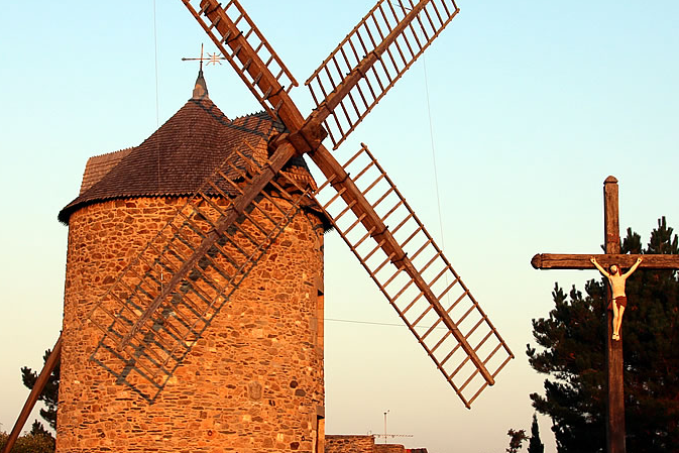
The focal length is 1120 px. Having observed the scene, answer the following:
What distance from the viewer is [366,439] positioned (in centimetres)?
3088

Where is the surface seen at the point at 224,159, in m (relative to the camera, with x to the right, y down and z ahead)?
(-1.93, -1.12, 18.98)

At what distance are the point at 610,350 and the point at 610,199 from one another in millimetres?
1749

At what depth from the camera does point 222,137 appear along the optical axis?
20116 millimetres

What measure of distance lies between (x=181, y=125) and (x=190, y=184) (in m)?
1.98

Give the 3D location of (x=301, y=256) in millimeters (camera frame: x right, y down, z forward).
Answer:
(-664, 524, 19610)

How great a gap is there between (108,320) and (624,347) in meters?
9.05

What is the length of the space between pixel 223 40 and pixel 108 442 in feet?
21.9

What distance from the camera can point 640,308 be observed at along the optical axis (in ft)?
66.5

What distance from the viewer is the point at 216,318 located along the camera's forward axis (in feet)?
61.1

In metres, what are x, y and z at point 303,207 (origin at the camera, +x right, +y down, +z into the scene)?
(-0.63, -0.34, 19.61)

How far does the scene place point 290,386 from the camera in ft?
62.8

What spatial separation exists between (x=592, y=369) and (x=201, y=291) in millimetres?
7125

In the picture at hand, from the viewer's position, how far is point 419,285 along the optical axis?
18.4 metres

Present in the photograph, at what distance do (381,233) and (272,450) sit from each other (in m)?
4.00

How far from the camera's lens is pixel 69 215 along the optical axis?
20033mm

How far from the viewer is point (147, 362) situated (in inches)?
718

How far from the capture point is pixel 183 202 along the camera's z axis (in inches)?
740
